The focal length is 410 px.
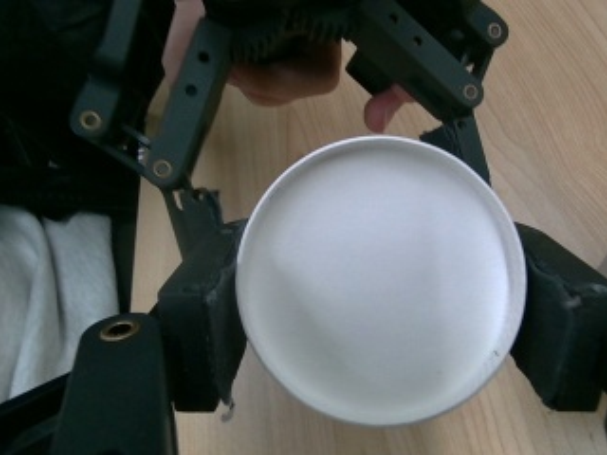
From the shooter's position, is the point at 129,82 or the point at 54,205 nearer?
the point at 129,82

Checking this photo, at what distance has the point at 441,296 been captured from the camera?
76mm

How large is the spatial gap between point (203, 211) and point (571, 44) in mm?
273

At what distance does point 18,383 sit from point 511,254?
0.861 feet

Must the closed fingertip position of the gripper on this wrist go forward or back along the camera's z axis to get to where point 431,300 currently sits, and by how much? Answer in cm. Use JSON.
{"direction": "back", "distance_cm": 3.5}

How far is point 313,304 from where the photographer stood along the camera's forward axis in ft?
0.26

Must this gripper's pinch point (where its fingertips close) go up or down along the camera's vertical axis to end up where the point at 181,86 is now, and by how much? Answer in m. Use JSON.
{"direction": "up", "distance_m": 0.048}

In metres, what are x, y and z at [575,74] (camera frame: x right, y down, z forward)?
(0.170, -0.096, 0.243)

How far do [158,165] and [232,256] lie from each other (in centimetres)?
5.6

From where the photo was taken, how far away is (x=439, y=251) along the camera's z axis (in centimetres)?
7.7

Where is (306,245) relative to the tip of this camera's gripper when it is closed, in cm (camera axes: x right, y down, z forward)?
(-1.7, -0.3, -3.2)

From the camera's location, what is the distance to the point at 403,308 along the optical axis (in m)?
0.08

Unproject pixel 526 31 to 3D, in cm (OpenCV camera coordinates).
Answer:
(15.5, -13.7, 27.3)

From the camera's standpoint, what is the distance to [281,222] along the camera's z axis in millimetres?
80

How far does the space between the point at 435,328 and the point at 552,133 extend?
0.21 m

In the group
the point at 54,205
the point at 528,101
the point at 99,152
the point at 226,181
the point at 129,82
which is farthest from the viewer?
the point at 99,152

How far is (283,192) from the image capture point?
80 mm

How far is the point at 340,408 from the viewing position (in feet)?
0.25

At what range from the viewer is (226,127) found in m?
0.32

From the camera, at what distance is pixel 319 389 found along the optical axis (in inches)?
3.03

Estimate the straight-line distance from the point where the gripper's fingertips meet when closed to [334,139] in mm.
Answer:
182

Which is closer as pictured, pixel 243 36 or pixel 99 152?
pixel 243 36

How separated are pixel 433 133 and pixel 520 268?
7.1 cm

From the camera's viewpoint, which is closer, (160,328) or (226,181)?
(160,328)

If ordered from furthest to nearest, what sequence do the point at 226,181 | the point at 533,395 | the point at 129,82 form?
1. the point at 226,181
2. the point at 533,395
3. the point at 129,82

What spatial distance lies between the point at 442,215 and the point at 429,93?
7.4 centimetres

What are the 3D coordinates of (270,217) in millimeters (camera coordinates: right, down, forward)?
(-6, -2, 81)
